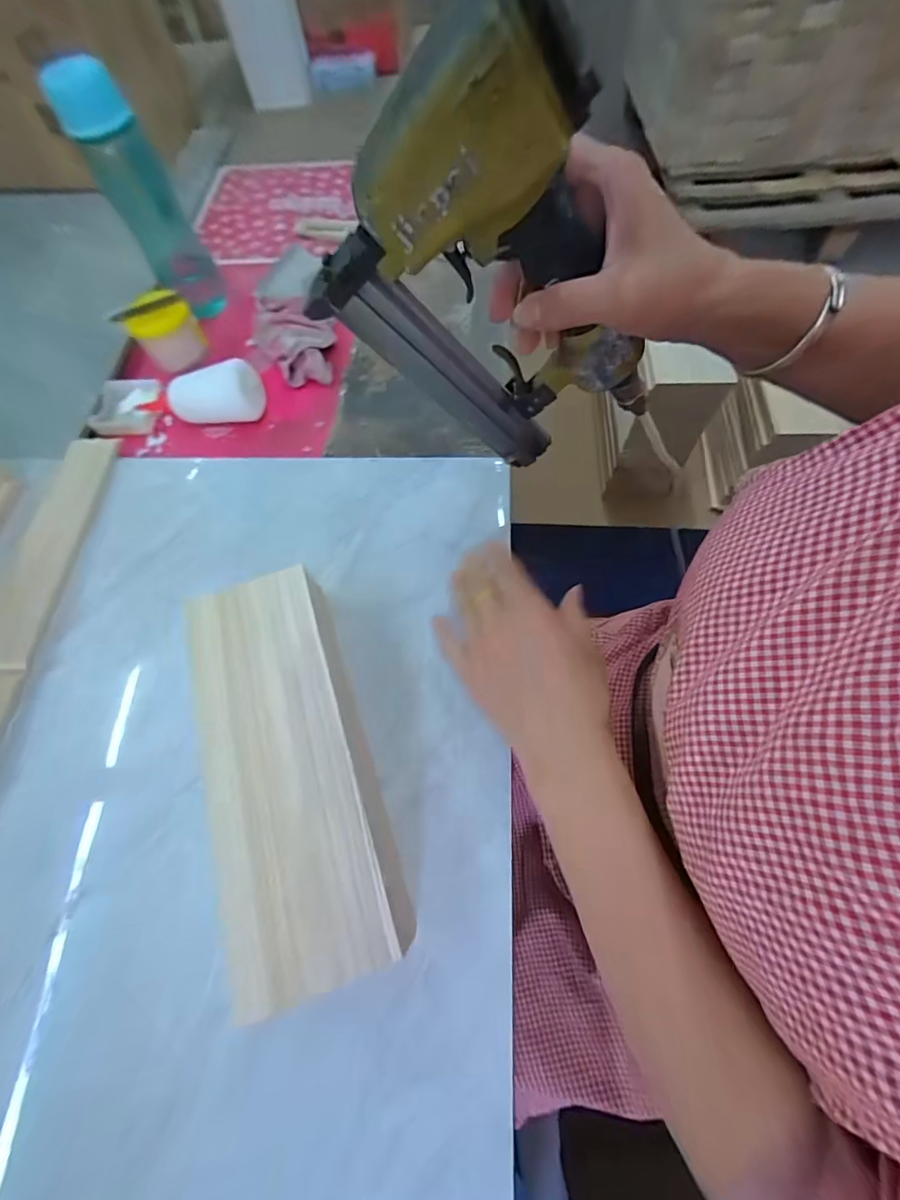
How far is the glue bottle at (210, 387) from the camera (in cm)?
52.6
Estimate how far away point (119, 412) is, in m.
0.552
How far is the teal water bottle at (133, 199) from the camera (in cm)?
53.8
